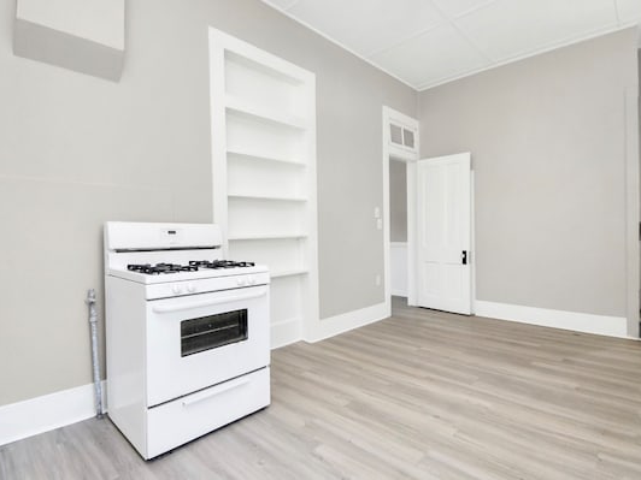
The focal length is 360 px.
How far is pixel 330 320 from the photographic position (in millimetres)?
3819

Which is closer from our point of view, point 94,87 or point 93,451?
point 93,451

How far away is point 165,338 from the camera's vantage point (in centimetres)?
178

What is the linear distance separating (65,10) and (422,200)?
4.23 meters

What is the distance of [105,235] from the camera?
2221 millimetres

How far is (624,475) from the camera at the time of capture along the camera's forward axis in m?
1.58

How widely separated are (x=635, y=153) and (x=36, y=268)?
504 cm

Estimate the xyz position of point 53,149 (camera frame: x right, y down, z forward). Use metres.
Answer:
(-1.53, -0.52, 2.10)

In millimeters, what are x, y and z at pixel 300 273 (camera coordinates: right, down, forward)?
(-195, 334, 3598)

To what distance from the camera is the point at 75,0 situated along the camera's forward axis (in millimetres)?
1999

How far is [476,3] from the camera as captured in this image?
324 cm

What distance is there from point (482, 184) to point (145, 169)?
3895 mm

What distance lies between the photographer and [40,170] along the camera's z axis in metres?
2.06

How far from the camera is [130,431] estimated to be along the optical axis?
189 centimetres

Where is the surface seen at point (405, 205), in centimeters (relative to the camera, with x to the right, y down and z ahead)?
(149, -61, 633)

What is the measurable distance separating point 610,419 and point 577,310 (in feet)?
7.16

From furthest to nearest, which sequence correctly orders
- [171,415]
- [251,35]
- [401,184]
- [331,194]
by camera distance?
1. [401,184]
2. [331,194]
3. [251,35]
4. [171,415]

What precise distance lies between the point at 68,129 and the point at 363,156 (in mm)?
2893

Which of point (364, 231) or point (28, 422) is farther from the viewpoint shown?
point (364, 231)

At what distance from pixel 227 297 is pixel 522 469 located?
1.65m

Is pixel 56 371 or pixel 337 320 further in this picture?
pixel 337 320

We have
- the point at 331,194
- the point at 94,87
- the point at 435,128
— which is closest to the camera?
the point at 94,87

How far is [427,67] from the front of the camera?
4498mm
